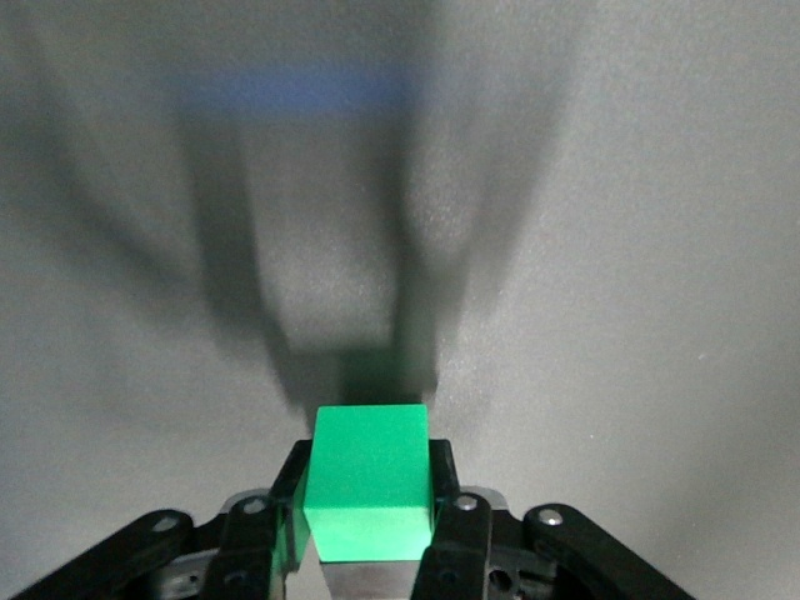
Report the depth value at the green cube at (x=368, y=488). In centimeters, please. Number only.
13.0
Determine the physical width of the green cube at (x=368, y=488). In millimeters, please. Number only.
33
